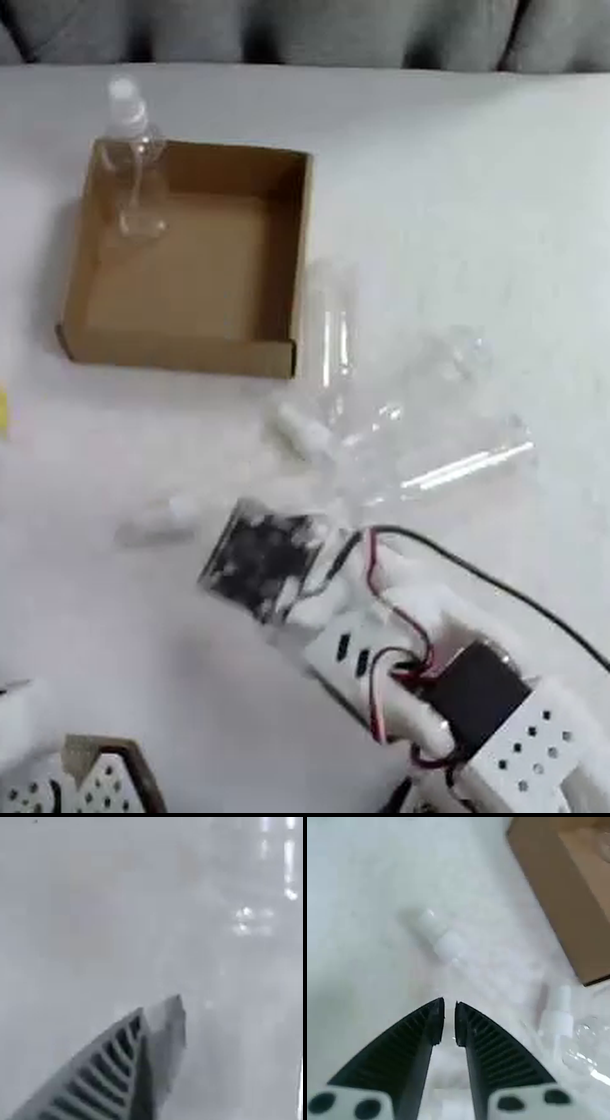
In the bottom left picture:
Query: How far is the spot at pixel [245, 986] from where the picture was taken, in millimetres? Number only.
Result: 123
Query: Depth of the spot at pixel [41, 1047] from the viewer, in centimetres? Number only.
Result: 19.3
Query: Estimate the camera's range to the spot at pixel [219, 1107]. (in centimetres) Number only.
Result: 12.5
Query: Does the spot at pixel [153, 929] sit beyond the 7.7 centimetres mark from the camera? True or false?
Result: True
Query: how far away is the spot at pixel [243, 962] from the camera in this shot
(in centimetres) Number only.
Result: 12.4
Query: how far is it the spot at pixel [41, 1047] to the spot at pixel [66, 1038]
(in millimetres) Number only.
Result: 8
